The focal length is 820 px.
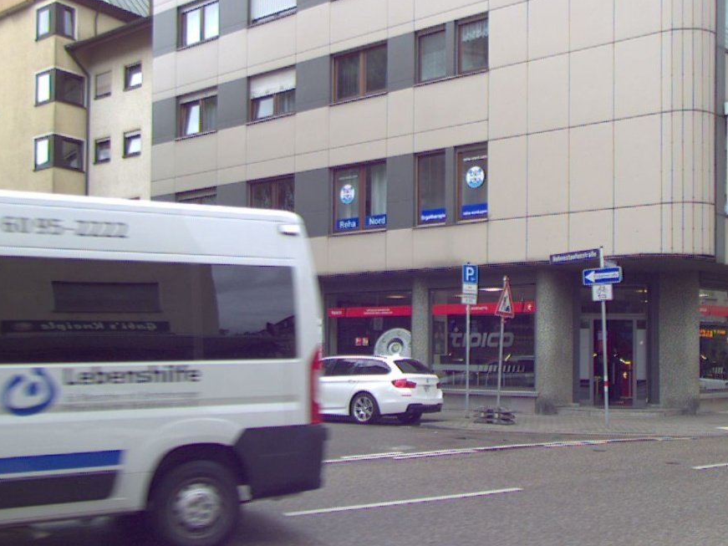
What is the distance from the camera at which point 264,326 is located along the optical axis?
6.15 meters

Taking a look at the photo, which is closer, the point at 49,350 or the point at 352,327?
the point at 49,350

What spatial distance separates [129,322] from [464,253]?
54.2 feet

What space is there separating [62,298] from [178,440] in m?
1.21

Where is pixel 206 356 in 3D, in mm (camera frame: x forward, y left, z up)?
(5914, 1136, -583)

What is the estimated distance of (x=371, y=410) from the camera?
254 inches

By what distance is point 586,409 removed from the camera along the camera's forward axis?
62.6 feet

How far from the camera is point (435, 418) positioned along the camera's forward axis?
1667cm

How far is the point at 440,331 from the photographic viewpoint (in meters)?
23.2

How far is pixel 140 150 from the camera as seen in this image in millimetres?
34481

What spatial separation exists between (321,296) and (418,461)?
4.79 meters

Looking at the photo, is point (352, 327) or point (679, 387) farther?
point (679, 387)

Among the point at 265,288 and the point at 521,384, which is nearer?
the point at 265,288

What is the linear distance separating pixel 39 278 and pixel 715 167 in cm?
1703

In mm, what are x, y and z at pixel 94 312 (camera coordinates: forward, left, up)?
(5538, 1810, -255)

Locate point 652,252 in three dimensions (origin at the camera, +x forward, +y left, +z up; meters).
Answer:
(18.61, -6.54, 0.42)

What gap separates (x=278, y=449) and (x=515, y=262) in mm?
15153

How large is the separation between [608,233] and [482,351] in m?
7.29

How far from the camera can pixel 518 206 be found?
2075cm

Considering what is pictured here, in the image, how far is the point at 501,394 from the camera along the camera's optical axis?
2076 centimetres

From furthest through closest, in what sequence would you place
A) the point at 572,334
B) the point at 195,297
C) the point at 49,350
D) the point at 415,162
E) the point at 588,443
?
the point at 415,162 > the point at 572,334 > the point at 588,443 > the point at 195,297 > the point at 49,350

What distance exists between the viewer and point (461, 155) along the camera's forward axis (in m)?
22.8

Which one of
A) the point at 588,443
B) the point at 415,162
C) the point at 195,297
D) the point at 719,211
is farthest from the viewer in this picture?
the point at 415,162
